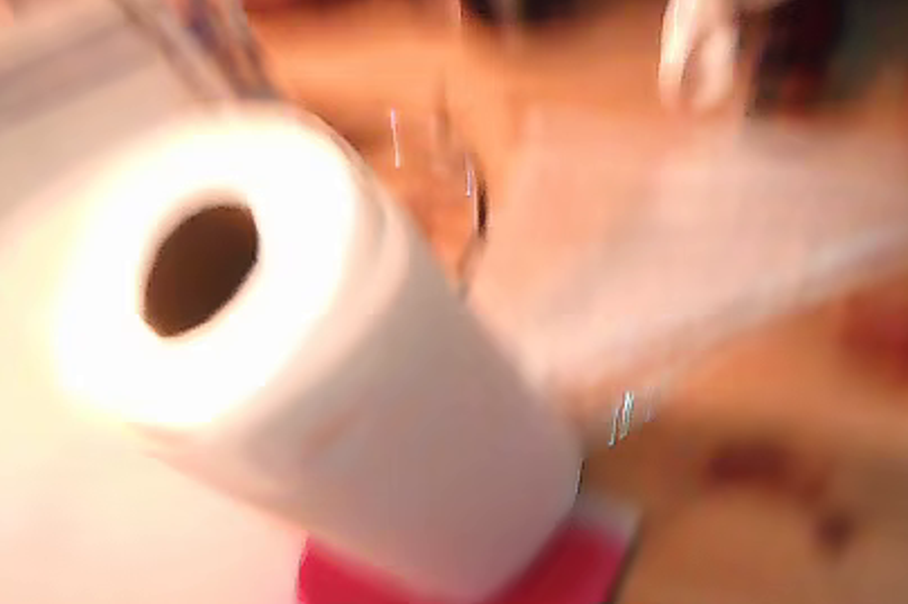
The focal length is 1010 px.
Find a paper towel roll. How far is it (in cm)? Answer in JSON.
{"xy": [257, 310], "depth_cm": 25.2}
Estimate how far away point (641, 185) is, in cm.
48.1
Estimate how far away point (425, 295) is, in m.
0.27
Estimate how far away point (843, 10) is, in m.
0.46
